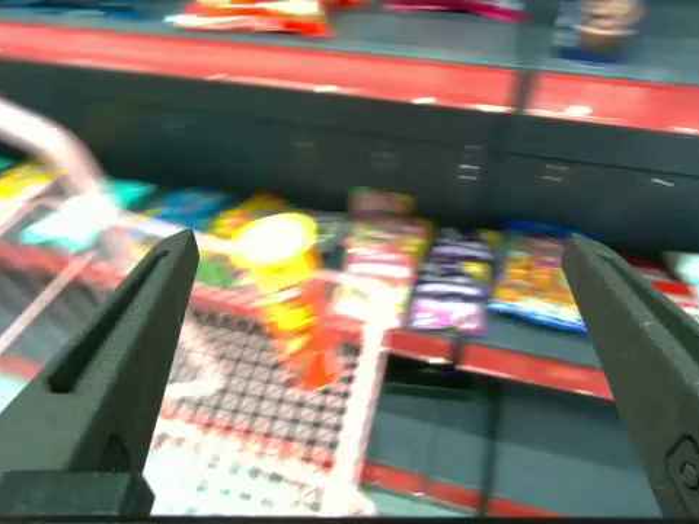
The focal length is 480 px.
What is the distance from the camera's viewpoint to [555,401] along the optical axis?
1.074m

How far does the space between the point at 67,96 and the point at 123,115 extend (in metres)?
0.122

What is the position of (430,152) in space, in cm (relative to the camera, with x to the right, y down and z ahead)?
(14.6, -19.6, 85.3)

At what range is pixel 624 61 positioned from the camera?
0.448 meters

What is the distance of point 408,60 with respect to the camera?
0.465 m

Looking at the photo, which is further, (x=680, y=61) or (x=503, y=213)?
(x=503, y=213)

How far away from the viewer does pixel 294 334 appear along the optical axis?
1.598 feet

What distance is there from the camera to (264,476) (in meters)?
1.018

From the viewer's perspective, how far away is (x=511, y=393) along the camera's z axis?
1.084 metres

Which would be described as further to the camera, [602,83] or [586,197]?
[586,197]

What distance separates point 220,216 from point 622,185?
2.364ft

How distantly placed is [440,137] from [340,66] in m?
0.384

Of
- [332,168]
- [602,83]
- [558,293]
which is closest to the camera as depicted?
[602,83]

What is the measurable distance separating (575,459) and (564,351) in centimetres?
43.0

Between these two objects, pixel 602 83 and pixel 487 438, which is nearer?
pixel 602 83

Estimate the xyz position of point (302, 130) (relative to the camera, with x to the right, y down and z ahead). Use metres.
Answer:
(-0.087, -0.245, 0.888)

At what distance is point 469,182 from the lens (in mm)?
876

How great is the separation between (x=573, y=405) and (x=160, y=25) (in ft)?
3.532

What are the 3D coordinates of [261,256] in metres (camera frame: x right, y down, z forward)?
(-0.078, -0.004, 0.426)

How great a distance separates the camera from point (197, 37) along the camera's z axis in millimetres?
526

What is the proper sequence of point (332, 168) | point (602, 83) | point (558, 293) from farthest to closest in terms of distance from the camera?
point (332, 168) > point (558, 293) > point (602, 83)

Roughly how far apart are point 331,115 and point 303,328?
494mm

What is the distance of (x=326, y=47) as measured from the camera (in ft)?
1.587
